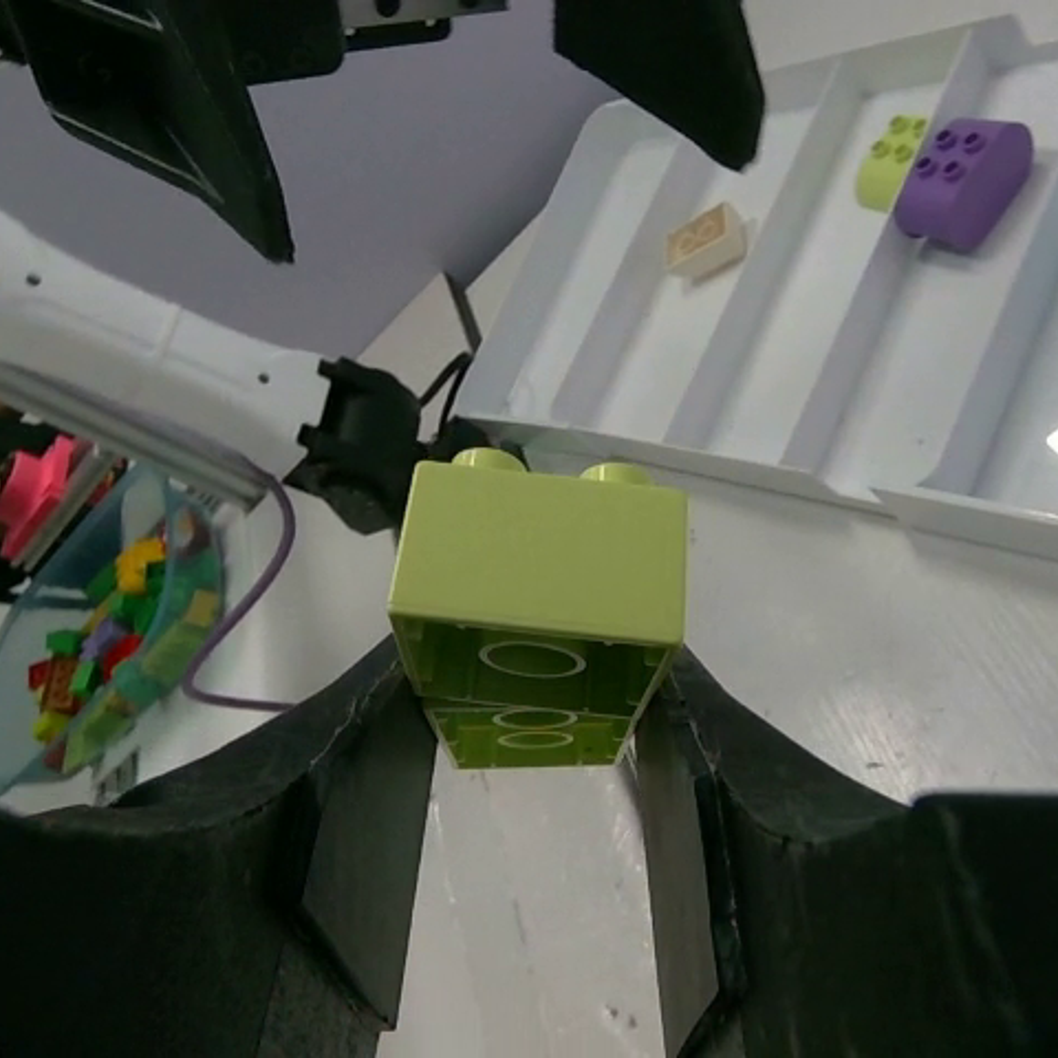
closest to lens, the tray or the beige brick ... the tray
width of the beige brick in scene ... 5 cm
